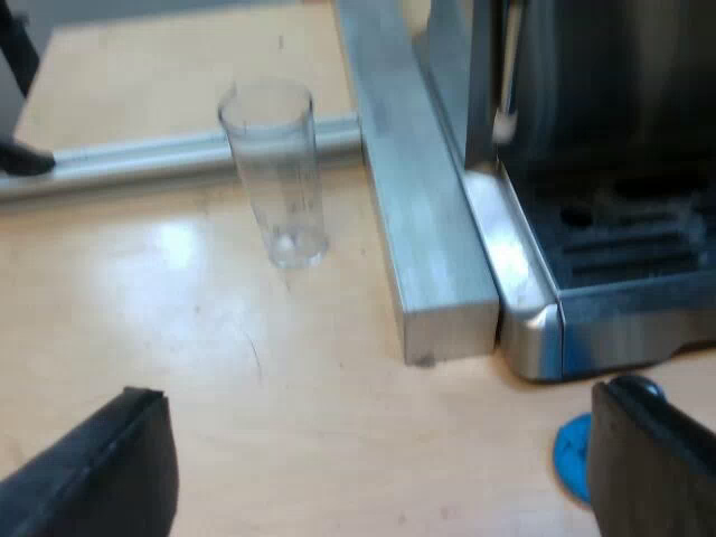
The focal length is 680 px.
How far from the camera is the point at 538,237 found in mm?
409

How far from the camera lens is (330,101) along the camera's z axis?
2.196 ft

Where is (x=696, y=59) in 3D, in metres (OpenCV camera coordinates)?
(0.189, -0.129, 0.392)

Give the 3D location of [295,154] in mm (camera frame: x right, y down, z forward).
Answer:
(-43, -79, 411)

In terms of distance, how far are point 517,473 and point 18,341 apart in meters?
0.343

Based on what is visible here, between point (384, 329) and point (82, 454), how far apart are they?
362 mm

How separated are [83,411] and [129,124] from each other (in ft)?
1.159

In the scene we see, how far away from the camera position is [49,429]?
41.5 cm

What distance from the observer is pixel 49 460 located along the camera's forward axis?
9.1cm

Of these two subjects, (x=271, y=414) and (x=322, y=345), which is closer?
(x=271, y=414)

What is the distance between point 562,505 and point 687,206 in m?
0.202

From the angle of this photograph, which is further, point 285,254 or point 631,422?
point 285,254

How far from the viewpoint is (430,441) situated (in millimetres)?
385

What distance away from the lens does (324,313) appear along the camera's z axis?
467 millimetres

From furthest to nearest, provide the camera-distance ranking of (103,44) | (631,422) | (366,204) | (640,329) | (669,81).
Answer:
(103,44), (366,204), (669,81), (640,329), (631,422)

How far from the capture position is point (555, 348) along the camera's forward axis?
36.9cm

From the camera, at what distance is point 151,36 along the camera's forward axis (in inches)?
31.54

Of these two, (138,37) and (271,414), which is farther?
(138,37)

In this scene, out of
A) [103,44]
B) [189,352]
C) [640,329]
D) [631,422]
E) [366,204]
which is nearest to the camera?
[631,422]

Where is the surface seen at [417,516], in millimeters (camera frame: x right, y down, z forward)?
(26, 120, 353)

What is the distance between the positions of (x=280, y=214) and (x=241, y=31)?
1.417 ft

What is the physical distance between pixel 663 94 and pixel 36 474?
1.341ft

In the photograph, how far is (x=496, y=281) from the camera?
398 mm
